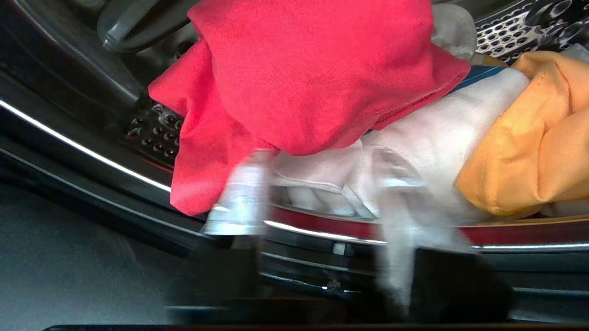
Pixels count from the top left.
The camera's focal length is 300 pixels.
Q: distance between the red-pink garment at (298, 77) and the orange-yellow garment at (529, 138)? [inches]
4.3

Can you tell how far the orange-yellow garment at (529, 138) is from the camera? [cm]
13.4

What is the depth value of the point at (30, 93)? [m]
0.167

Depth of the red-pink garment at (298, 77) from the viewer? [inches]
4.7

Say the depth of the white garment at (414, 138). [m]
0.168

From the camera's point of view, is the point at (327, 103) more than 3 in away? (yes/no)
Yes

